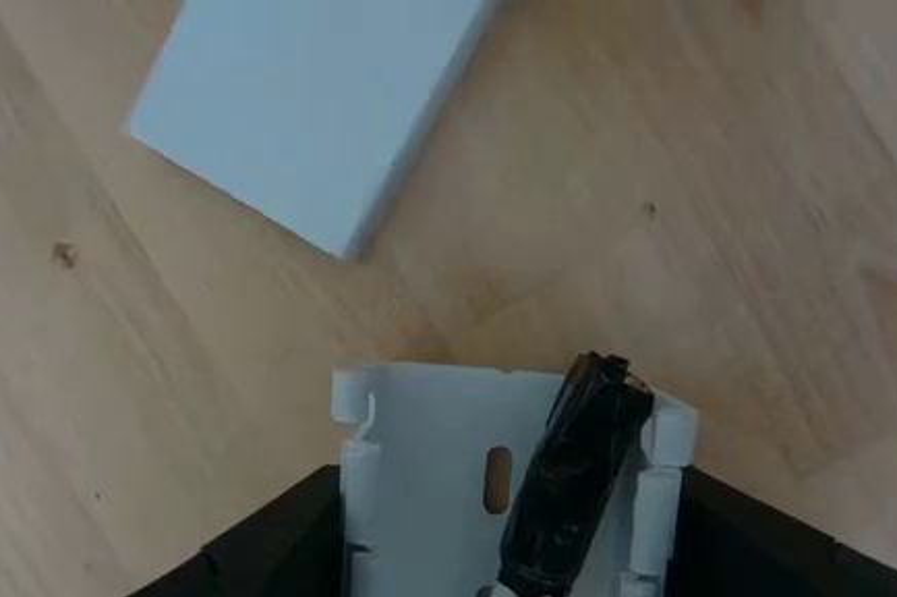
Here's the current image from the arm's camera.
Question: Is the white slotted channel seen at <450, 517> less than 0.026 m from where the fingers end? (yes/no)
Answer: yes

